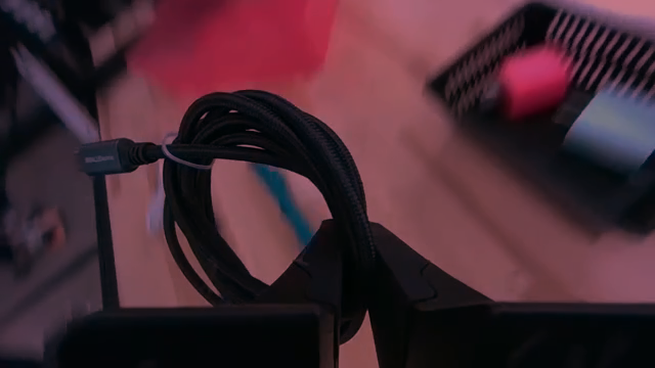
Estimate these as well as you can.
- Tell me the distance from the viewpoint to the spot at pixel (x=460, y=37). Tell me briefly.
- About 32.1 cm from the camera.
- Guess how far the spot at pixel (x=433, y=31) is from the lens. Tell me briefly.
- About 33.6 cm from the camera.
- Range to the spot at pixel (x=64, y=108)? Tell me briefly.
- Roughly 49.3 cm.
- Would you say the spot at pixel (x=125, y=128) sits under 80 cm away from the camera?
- Yes
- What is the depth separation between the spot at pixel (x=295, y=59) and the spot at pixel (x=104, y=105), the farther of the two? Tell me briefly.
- Roughly 16.0 cm farther from the camera.
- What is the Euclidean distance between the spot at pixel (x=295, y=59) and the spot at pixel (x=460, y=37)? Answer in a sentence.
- The distance is about 17.3 cm.
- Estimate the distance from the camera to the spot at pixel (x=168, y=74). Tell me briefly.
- 42.3 cm.
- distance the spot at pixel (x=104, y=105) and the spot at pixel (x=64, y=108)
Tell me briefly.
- 5.4 cm or so.
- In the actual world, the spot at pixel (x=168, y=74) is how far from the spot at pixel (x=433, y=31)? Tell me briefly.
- Looks like 32.3 cm.
